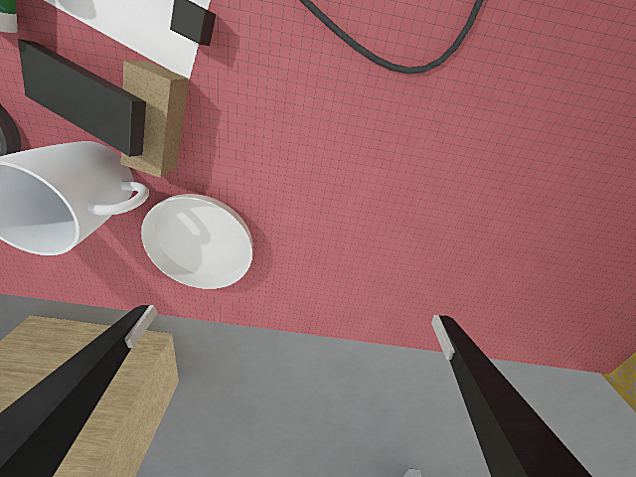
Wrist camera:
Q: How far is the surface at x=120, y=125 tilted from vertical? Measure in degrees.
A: 69°
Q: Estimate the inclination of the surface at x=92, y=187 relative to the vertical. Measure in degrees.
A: 3°
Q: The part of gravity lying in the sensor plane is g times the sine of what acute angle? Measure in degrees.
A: 31°
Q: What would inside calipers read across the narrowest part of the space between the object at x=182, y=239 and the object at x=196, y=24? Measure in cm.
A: 15.4 centimeters
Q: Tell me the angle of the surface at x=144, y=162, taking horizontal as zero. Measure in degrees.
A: 0°
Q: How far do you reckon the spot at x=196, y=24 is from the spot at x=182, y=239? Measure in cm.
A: 24.9 centimeters
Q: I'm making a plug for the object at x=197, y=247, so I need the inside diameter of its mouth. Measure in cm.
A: 13.9 centimeters
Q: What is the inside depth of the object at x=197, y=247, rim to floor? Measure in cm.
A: 2.1 centimeters
